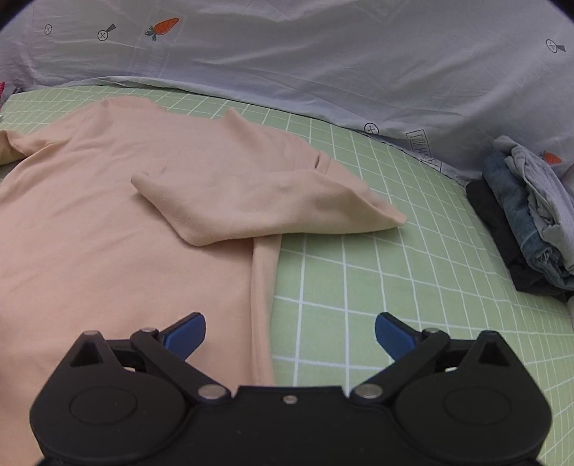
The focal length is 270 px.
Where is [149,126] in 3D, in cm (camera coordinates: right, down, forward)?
(-19.7, -16.9, 30.2)

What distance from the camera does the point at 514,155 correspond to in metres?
0.314

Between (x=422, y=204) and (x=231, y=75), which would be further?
(x=231, y=75)

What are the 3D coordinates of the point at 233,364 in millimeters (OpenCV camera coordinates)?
(-38, 73, 157)

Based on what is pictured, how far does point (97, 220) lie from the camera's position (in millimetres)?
189

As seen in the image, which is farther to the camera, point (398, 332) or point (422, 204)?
point (422, 204)

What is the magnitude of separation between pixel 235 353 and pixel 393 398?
0.418 ft

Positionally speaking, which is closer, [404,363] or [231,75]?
[404,363]

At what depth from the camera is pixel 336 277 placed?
0.229m

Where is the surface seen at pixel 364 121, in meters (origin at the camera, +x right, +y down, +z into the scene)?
(0.135, -0.243, 0.455)

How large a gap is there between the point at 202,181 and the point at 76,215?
0.127m

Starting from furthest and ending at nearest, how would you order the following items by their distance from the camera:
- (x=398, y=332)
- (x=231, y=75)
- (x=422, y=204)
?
(x=231, y=75) > (x=422, y=204) > (x=398, y=332)

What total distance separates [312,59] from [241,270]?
412 millimetres

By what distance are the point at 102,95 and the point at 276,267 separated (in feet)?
1.563

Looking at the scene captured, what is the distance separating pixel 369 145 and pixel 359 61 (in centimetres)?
16.3

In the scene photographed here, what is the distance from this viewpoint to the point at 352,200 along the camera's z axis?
236 mm

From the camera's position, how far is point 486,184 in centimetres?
40.3

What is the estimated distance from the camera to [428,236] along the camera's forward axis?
12.39 inches

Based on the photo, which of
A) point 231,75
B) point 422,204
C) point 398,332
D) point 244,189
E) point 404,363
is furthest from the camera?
point 231,75

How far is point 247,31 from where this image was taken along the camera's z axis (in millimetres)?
353

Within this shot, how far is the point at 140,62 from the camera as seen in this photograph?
0.371 m

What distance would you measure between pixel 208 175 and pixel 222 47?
0.320m

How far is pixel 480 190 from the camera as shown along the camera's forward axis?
16.12 inches
